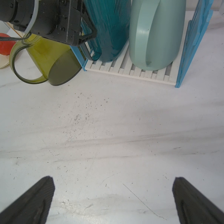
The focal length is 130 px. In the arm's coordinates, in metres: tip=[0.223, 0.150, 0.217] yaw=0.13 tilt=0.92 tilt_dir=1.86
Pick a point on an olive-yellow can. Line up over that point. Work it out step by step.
Olive-yellow can: at (47, 56)
Where the gripper would land: (133, 178)
Error right in the picture ≈ -0.229 m
Error up in the picture ≈ 0.296 m
Picture right, in the arm's axes = (cos(yaw), sin(yaw)) = (cos(0.13), sin(0.13)) = (0.992, 0.130)
Picture up, in the arm's axes = (-sin(yaw), cos(yaw)) = (-0.130, 0.992)
Move = error right × picture right + error up × picture up = -0.229 × (0.992, 0.130) + 0.296 × (-0.130, 0.992) = (-0.266, 0.264) m
New position = tip + move = (0.223, 0.150) + (-0.266, 0.264) = (-0.043, 0.414) m
Distance to move = √((-0.266)² + 0.264²) = 0.375 m
Lined up already (within 0.02 m)? 0.375 ≥ 0.02, so no
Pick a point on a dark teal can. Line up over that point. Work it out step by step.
Dark teal can: at (109, 29)
Where the gripper would land: (133, 178)
Error right in the picture ≈ -0.035 m
Error up in the picture ≈ 0.305 m
Picture right, in the arm's axes = (cos(yaw), sin(yaw)) = (cos(0.13), sin(0.13)) = (0.992, 0.130)
Picture up, in the arm's axes = (-sin(yaw), cos(yaw)) = (-0.130, 0.992)
Move = error right × picture right + error up × picture up = -0.035 × (0.992, 0.130) + 0.305 × (-0.130, 0.992) = (-0.074, 0.298) m
New position = tip + move = (0.223, 0.150) + (-0.074, 0.298) = (0.149, 0.448) m
Distance to move = √((-0.074)² + 0.298²) = 0.307 m
Lined up already (within 0.02 m)? 0.307 ≥ 0.02, so no
